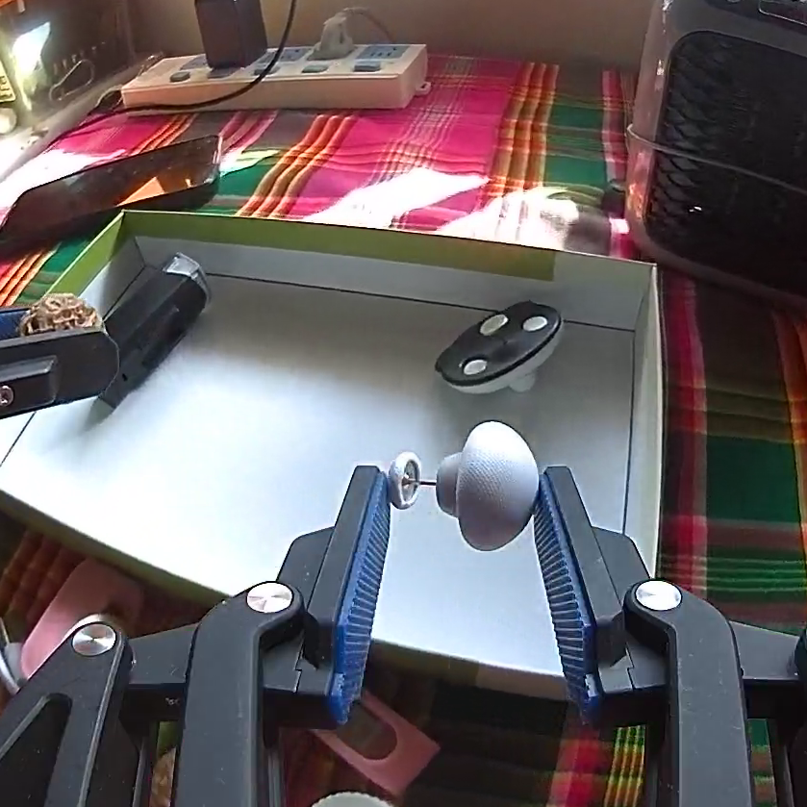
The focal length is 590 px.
Centring the grey fan heater horizontally in the photo means moving it to the left.
For the small grey mushroom-shaped knob to get to the grey fan heater, it must be dragged across the image to the right.
the depth move for the grey fan heater to reach the small grey mushroom-shaped knob, relative to the camera, is closer
Looking at the image, the small grey mushroom-shaped knob is positioned relative to the grey fan heater in this vertical direction: down.
